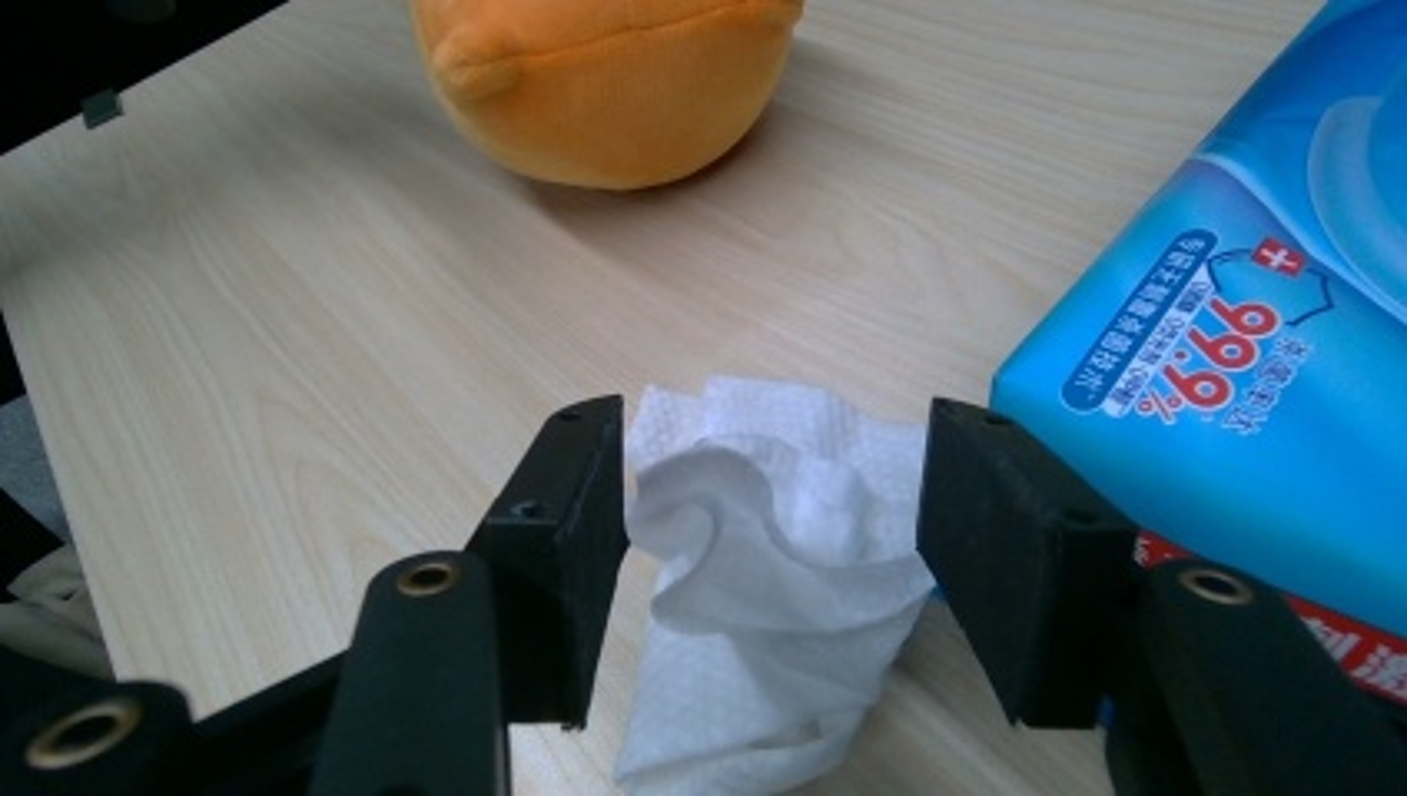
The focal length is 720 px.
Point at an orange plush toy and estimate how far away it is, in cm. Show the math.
Location: (605, 84)
Edge pixels: (436, 94), (771, 94)
Apparent span = 771 - 436 = 335 px
Physical span: about 10.6 cm
Depth = focal length * physical span / apparent span = 720 * 10.6 / 335 = 22.8 cm
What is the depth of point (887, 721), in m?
0.148
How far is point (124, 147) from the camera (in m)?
0.409
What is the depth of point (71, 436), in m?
0.263
